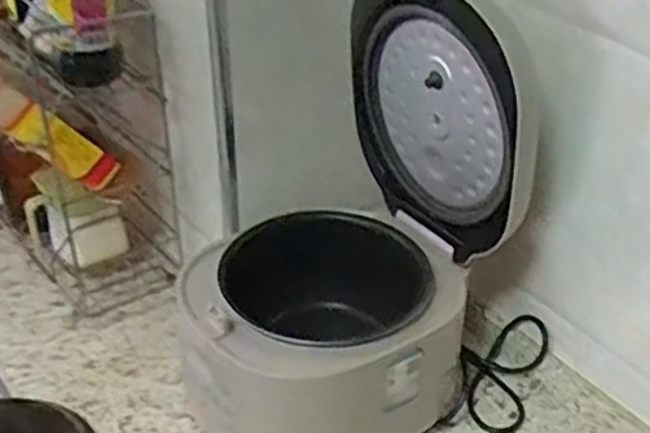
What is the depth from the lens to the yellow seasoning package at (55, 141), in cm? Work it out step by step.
Opposite edges: (17, 117), (114, 181)
Actual size across the line of sight ~ 11.8 cm
Size in the image = sqrt((114 - 17)**2 + (181 - 117)**2) = 116 px
Focal length ~ 820 px
Distance from the camera = focal length * actual size / size in the image = 820 * 11.8 / 116 = 83.4 cm
